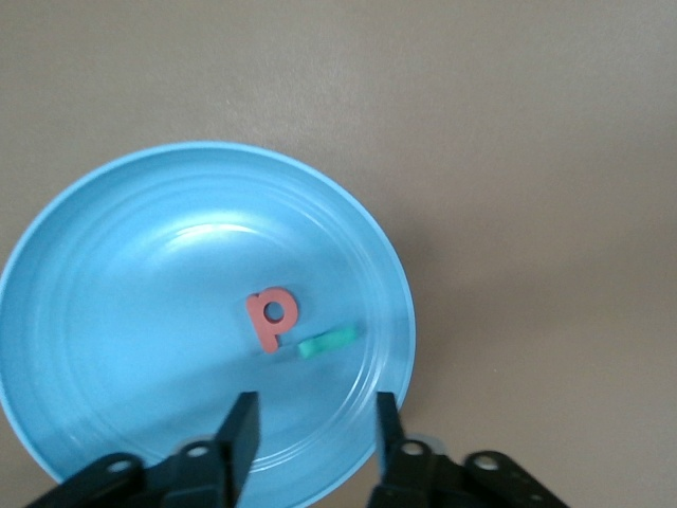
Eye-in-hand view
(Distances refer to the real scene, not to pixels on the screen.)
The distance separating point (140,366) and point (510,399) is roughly 22 centimeters.
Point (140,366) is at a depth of 21 centimeters.
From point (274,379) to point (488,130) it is 18 centimeters.
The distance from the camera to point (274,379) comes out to 23 centimeters.
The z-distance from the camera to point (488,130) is 23 centimeters.
